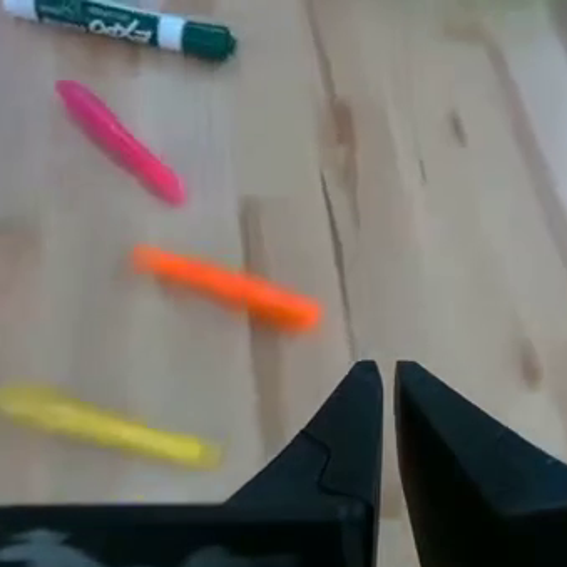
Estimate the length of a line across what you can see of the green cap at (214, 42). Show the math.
Actual size ≈ 2.9 cm
Edge pixels: (180, 37), (235, 45)
Size in pixels = √((235 − 180)² + (45 − 37)²) = 56 px
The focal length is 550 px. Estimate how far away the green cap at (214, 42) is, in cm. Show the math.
Depth = focal length × actual size ÷ size in pixels = 550 × 2.9 ÷ 56 = 28.5 cm
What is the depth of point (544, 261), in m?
0.282
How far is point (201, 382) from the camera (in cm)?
22.7
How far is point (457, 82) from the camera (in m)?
0.326
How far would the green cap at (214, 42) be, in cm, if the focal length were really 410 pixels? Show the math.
Depth = focal length × actual size ÷ size in pixels = 410 × 2.9 ÷ 56 = 21.2 cm
